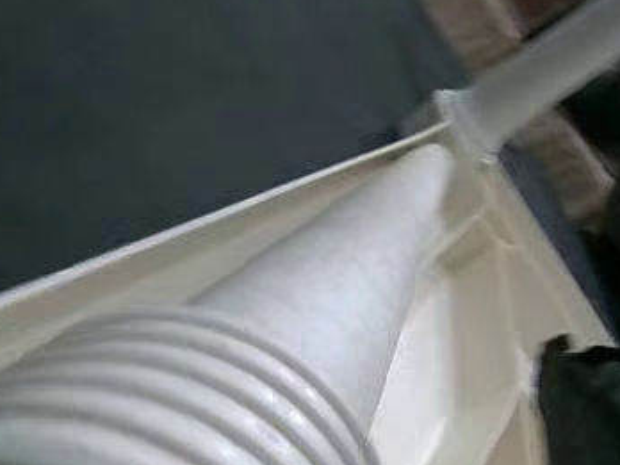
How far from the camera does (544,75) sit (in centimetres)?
36.3

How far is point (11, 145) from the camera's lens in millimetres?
205

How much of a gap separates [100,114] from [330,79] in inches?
7.11

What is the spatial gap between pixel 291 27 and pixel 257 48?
48 millimetres

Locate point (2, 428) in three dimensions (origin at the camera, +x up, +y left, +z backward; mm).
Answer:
(-19, 29, -69)

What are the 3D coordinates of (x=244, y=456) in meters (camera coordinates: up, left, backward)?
(-0.022, 0.006, -0.070)

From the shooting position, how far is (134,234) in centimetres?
22.2

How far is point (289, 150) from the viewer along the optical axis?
32.2 centimetres

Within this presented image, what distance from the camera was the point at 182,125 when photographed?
0.890 ft

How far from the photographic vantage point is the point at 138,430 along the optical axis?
6.9cm

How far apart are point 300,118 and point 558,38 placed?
13.4 cm

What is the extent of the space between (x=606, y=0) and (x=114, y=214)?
0.820 feet

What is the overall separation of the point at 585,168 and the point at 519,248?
687 millimetres

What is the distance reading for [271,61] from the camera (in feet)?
1.160

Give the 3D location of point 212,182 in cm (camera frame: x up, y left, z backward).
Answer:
(1.7, 3.5, -26.7)

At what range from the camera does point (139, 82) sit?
265 millimetres

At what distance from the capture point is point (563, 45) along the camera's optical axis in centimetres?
35.4
